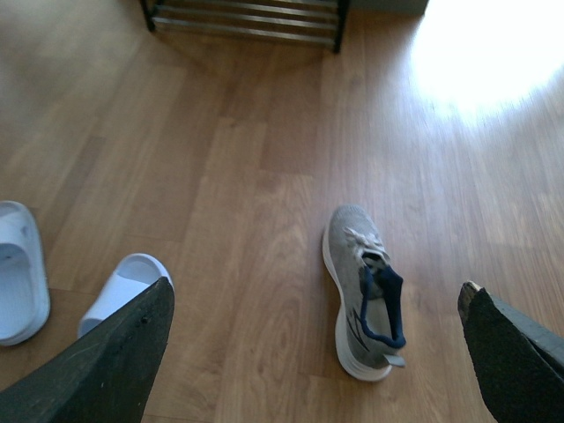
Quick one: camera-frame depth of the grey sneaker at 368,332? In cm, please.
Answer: 42.3
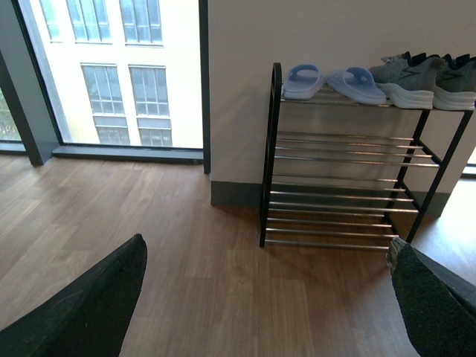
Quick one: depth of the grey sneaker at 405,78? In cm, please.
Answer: 72.0
